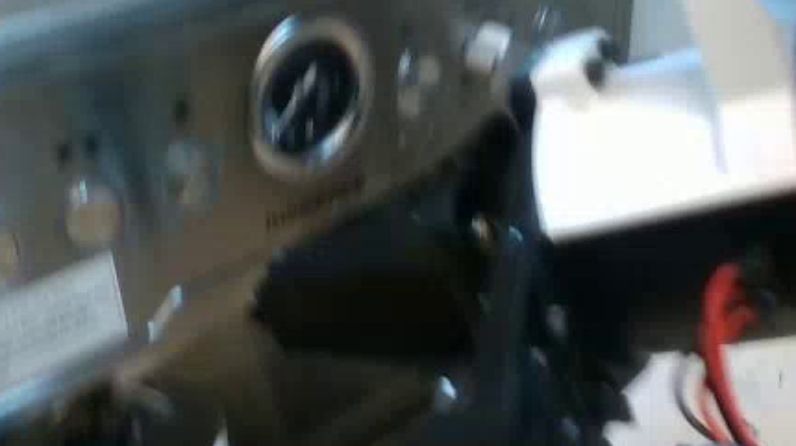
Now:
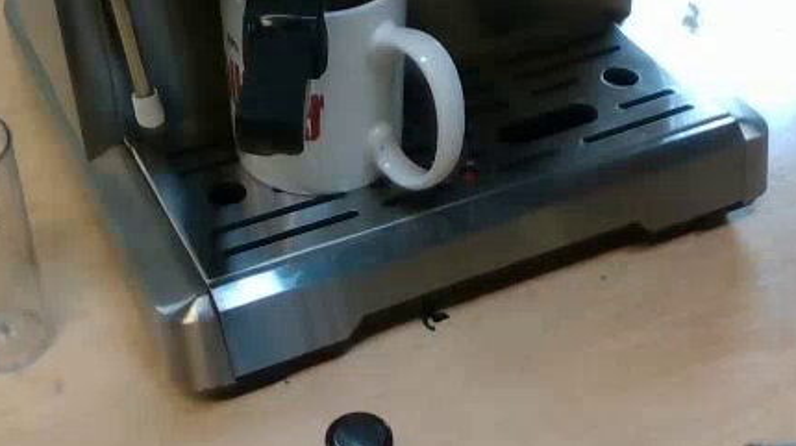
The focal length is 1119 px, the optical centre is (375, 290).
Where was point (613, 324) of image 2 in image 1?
out of view
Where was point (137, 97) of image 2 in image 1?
out of view
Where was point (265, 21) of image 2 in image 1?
out of view
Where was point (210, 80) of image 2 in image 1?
out of view
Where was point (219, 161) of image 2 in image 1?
out of view
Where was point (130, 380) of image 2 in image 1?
out of view
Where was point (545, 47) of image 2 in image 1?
[376, 427]
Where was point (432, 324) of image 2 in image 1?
out of view
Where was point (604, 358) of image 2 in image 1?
out of view
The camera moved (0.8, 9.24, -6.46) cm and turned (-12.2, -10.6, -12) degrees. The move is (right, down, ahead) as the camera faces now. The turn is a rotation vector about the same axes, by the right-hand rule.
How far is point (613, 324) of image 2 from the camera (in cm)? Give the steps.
Same point in image 1: out of view, so can't triangulate
Depth by eye ~ 53.7 cm
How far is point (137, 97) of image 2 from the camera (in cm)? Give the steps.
Same point in image 1: out of view, so can't triangulate
Depth by eye ~ 50.5 cm
